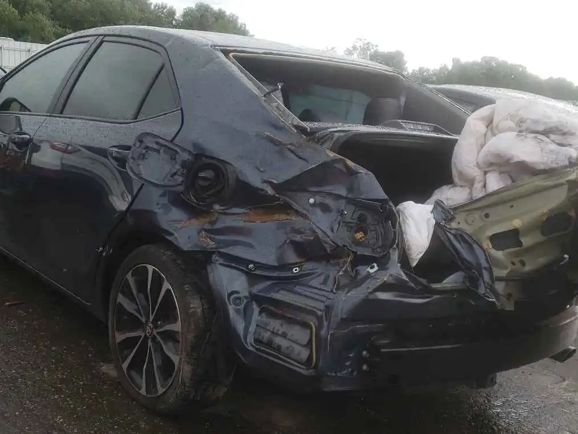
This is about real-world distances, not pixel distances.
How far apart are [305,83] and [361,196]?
136 cm

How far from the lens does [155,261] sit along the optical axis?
9.60 ft

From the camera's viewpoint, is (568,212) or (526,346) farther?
(526,346)

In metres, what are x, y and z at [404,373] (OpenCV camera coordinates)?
(0.41, 0.55, 2.48)

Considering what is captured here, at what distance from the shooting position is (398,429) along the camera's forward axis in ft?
10.3

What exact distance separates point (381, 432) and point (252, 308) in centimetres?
98

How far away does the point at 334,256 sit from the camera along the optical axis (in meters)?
2.48

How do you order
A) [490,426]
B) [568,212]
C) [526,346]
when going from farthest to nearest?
[490,426], [526,346], [568,212]

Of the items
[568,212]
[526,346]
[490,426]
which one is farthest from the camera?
[490,426]

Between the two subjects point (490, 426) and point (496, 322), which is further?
point (490, 426)

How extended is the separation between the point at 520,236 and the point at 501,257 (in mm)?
91

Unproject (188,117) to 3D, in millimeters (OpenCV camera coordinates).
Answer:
(-411, -404, 2922)

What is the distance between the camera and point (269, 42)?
12.5 feet

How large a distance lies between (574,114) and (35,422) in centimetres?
510

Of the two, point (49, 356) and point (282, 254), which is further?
point (49, 356)

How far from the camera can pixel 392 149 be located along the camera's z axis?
3105mm

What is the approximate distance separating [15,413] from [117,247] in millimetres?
819

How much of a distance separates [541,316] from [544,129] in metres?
0.69

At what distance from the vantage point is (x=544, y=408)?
11.6 ft

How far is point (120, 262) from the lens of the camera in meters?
3.24

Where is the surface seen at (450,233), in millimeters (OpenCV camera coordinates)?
(542, 57, 2381)

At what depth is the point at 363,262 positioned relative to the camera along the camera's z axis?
2461 millimetres

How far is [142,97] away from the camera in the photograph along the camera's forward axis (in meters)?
3.24
